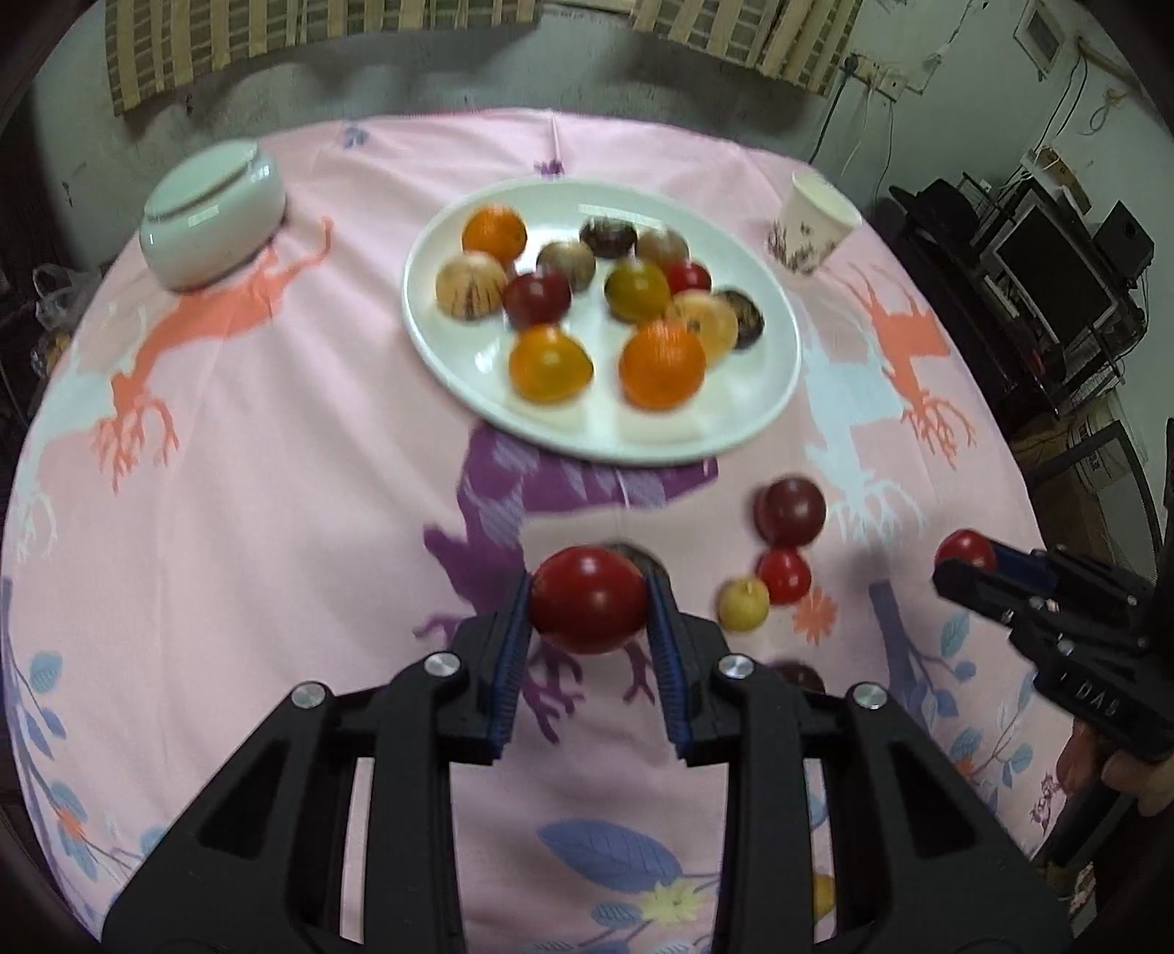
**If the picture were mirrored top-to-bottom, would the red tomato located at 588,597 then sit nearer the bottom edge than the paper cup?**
No.

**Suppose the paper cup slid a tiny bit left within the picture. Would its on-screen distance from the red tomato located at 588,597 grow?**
No.

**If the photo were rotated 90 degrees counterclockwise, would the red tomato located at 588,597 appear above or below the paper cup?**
Below.

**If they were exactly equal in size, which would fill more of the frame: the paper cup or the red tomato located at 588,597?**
The red tomato.

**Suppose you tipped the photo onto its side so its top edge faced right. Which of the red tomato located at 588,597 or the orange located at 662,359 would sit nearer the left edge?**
The red tomato.

